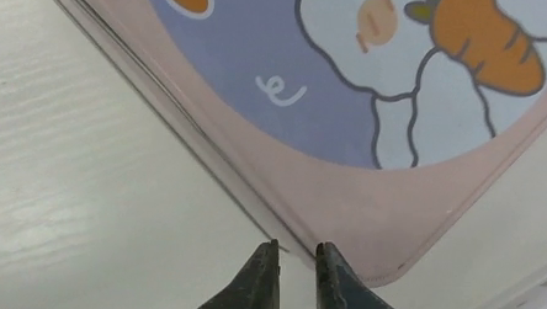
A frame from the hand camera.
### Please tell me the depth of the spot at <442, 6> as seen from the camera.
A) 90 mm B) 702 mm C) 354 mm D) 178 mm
D) 178 mm

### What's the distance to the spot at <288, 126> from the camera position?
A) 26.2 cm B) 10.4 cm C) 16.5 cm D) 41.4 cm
C) 16.5 cm

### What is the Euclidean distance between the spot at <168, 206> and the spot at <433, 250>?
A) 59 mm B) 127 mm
B) 127 mm

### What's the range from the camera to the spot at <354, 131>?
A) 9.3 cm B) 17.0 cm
B) 17.0 cm

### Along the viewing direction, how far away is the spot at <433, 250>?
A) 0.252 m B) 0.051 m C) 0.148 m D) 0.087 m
A) 0.252 m

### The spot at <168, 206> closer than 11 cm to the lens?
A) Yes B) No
B) No

